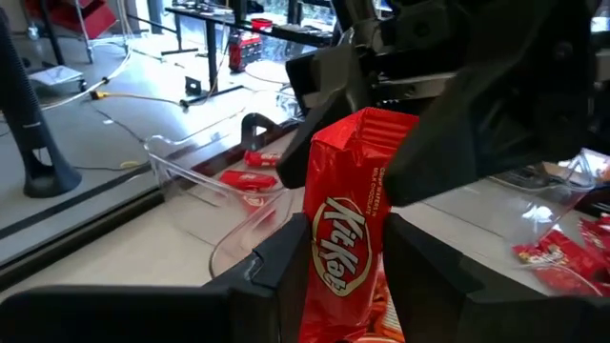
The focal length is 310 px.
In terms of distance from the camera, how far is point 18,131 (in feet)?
4.71

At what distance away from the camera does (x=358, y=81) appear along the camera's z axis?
0.16m

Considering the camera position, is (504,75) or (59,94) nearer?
(504,75)

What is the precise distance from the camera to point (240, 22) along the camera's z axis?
221.9cm

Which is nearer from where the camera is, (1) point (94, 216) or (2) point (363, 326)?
(2) point (363, 326)

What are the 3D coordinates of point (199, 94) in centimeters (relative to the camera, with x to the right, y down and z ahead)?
(-104.9, -77.3, 298.2)

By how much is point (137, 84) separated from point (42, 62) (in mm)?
854

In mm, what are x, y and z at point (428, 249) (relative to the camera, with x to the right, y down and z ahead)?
(30, 18, 75)

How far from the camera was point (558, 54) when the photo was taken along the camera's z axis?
97 mm

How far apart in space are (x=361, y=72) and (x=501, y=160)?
0.08m

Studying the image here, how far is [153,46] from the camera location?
12.507ft

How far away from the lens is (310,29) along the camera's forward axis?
2055 millimetres

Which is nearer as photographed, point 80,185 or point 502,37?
point 502,37

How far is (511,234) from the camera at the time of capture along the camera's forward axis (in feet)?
1.41

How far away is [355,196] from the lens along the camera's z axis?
0.09m

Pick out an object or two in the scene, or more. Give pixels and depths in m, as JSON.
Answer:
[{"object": "wrapped candy bar", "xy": [345, 233], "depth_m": 0.095}]

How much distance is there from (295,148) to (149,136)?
2.41 metres

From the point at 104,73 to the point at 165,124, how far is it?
1.28 m
